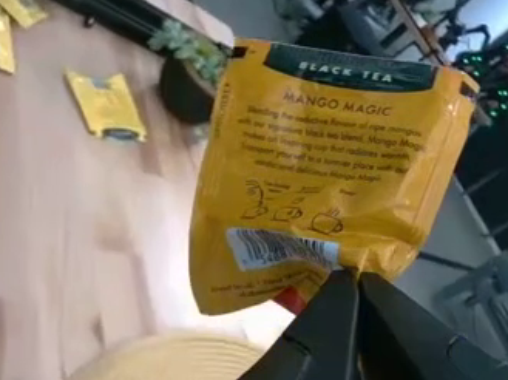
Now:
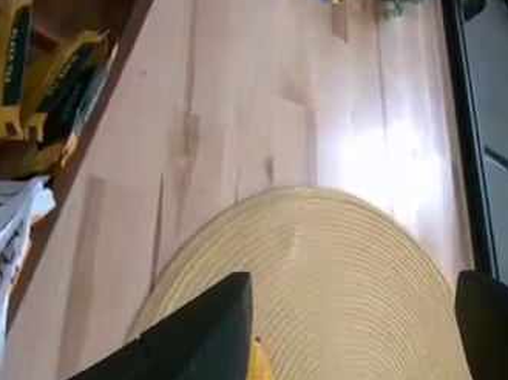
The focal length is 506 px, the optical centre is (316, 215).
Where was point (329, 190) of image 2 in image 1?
[172, 332]
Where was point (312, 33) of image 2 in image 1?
[122, 175]
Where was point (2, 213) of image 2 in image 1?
out of view
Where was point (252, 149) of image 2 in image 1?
[73, 315]
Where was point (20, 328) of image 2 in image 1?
out of view
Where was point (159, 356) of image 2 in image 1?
on the gripper
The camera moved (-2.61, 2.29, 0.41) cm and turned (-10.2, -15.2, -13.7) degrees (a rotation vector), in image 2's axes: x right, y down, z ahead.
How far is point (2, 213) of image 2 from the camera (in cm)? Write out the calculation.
Same point in image 1: out of view, so can't triangulate
Depth by eye ≈ 18.0 cm
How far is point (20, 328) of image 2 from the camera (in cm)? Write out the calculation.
Same point in image 1: out of view, so can't triangulate
Depth by eye ≈ 24.2 cm
